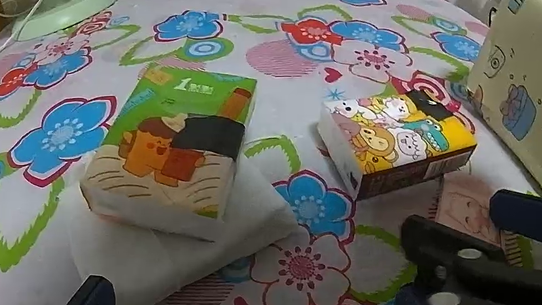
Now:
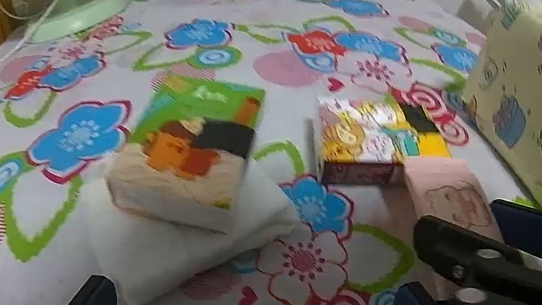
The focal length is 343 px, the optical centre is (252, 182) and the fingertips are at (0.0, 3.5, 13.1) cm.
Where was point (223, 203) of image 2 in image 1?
[208, 210]
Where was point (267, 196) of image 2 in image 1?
[260, 197]
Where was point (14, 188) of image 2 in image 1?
out of view
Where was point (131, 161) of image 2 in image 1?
[106, 166]
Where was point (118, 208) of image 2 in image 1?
[96, 215]
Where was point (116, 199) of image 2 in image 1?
[93, 206]
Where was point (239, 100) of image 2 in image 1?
[227, 92]
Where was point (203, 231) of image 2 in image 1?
[189, 239]
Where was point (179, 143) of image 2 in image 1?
[160, 143]
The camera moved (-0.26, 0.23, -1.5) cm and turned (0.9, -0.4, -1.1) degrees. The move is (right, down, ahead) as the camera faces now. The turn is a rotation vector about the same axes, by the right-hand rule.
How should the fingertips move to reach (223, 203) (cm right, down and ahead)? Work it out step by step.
Match in image 1: (208, 210)
Lens distortion: small
Without the rotation = (208, 210) rotated by (-0.9, 0.4, 1.1) degrees = (210, 215)
Disparity in x = 210 - 223 = -13 px
Pixels from centre = 210 - 252 = -42 px
Depth = (focal length * move right - pixels from centre * move ahead) / disparity = (343 * (-0.26) - (-42) * (-1.5)) / (-13) = (-89.18 - 63) / (-13) = -152.18 / (-13) = 11.7 cm
Right of the camera = (x - centre x) * depth / focal length = (223 - 252) * 11.7 / 343 = -1.0 cm
Down from the camera = (y - centre y) * depth / focal length = (203 - 182) * 11.7 / 343 = 0.7 cm
Offset = (right, down, depth) - fingertips = (-1.0, 0.7, 11.7) - (0.0, 3.5, 13.1) = (-1.0, -2.8, -1.4) cm
Is that point where the fingertips would close? no
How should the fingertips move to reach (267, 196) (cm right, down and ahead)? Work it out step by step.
Match in image 1: (260, 197)
Lens distortion: small
Without the rotation = (260, 197) rotated by (-0.9, 0.4, 1.1) degrees = (262, 203)
Disparity in y = 203 - 196 = 7 px, too small to triangulate
Estimated depth: about 15.6 cm
Right of the camera = (x - centre x) * depth / focal length = (267 - 252) * 15.6 / 343 = 0.7 cm
Down from the camera = (y - centre y) * depth / focal length = (196 - 182) * 15.6 / 343 = 0.6 cm
Offset = (right, down, depth) - fingertips = (0.7, 0.6, 15.6) - (0.0, 3.5, 13.1) = (0.7, -2.9, 2.5) cm
Is that point where the fingertips would close? no
